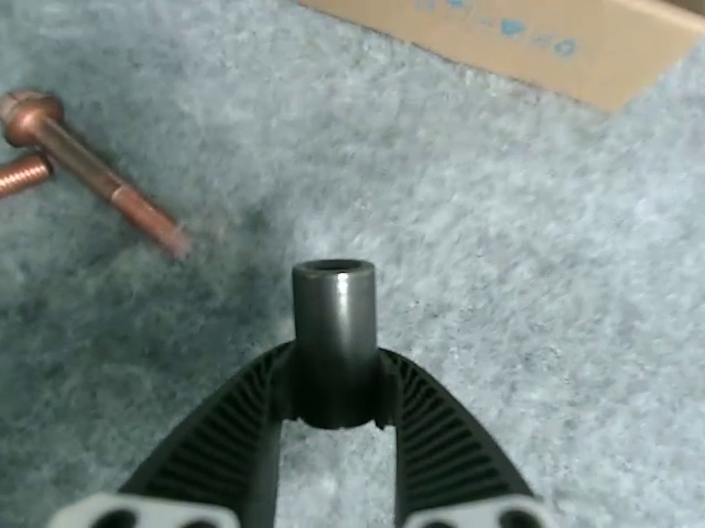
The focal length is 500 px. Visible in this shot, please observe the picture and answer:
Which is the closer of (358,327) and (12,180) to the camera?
(358,327)

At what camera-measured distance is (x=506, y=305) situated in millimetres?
183

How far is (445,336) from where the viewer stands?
0.574ft

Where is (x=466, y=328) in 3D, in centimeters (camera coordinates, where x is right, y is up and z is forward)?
(3.6, -2.3, 17.7)

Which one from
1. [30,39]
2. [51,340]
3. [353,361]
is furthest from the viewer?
[30,39]

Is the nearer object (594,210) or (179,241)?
(179,241)

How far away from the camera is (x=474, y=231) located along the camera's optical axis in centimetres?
18.7

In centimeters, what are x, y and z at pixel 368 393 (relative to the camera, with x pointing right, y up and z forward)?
(0.1, -3.0, 11.5)

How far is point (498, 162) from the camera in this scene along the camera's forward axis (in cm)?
19.6

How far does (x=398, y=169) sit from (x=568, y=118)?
8.0 cm

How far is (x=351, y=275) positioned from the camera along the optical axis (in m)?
0.110

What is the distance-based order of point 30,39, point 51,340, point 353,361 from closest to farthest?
point 353,361 → point 51,340 → point 30,39

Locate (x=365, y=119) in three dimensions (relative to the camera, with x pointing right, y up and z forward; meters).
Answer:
(0.000, 0.056, 0.191)

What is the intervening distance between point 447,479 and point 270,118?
14.3 cm

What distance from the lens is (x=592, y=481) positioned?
172 millimetres

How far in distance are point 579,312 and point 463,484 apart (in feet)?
0.411

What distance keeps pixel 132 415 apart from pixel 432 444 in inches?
3.93

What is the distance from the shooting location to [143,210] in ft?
0.520

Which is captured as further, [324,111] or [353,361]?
[324,111]

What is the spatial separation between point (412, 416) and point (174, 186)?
0.117m

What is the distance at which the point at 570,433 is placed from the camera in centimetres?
17.4

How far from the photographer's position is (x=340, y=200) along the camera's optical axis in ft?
0.587

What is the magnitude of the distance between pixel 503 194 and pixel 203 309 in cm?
11.9
